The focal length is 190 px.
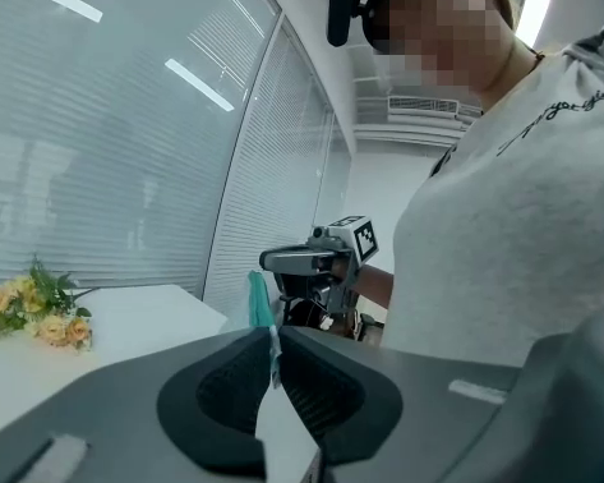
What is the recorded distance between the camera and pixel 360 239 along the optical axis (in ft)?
0.974

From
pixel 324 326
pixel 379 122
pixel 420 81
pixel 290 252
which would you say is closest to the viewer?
pixel 290 252

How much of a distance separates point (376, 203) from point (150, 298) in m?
2.751

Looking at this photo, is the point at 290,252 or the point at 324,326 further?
the point at 324,326

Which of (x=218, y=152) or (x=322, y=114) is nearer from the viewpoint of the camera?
(x=218, y=152)

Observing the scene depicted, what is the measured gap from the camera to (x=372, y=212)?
8.684ft

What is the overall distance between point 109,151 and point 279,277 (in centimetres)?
54.2

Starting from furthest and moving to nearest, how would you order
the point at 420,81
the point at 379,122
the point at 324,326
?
the point at 379,122 → the point at 420,81 → the point at 324,326

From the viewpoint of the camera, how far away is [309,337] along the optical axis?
0.091 m

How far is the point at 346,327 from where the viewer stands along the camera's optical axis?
1.247 metres

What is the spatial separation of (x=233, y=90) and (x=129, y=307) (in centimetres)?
85.1

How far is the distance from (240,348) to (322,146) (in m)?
1.770

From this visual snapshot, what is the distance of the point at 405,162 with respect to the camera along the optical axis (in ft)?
8.546

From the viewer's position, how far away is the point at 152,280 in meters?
0.521

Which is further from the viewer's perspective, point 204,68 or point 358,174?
point 358,174

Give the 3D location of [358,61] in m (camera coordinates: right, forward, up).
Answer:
(0.778, 1.853, 2.231)

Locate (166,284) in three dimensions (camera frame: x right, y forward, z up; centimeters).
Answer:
(-47.1, 57.4, -15.7)

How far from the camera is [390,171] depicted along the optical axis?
2656 millimetres

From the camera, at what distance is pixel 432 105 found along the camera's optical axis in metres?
1.903

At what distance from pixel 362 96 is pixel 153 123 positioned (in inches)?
114.62

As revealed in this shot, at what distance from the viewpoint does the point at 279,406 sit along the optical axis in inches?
9.70

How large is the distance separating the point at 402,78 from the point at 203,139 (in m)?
2.587

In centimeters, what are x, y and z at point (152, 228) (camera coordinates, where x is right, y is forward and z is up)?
(-46.2, 49.4, 3.8)
